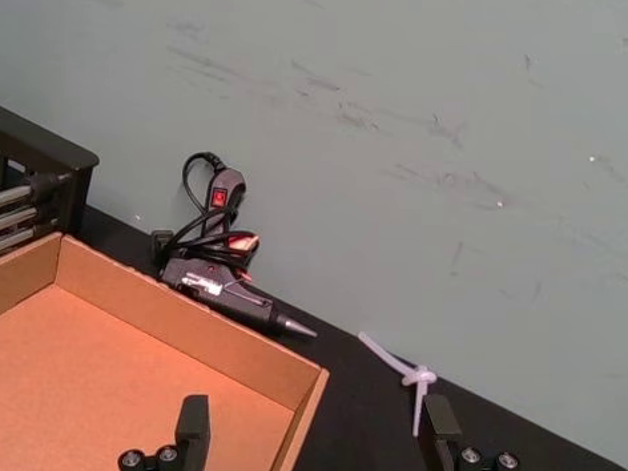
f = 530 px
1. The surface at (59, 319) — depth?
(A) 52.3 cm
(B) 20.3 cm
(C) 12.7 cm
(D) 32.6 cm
D
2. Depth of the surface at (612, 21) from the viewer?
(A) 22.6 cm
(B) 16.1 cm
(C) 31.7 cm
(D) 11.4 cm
C
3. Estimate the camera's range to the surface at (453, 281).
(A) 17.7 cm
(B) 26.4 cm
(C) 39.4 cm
C
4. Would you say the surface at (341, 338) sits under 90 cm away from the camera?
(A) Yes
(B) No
A
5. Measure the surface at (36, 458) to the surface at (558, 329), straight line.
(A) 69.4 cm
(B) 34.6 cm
B
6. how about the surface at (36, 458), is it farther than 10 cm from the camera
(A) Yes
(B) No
A
